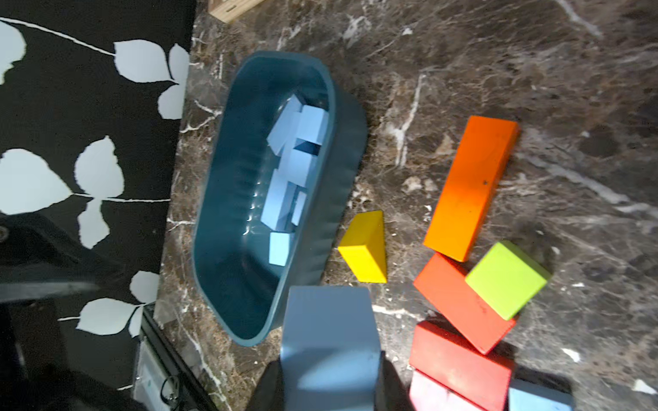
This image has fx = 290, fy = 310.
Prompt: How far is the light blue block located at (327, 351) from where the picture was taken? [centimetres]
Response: I'd estimate 8.5 cm.

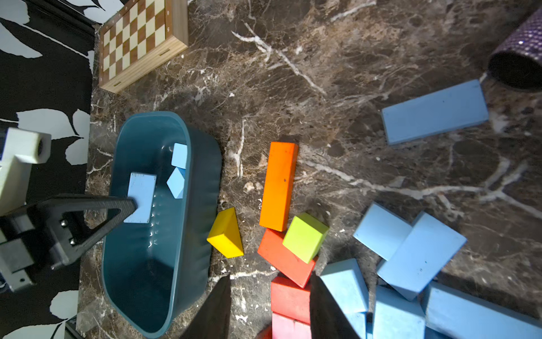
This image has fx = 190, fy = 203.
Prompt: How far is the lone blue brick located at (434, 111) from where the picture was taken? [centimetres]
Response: I'd estimate 14.7 cm.

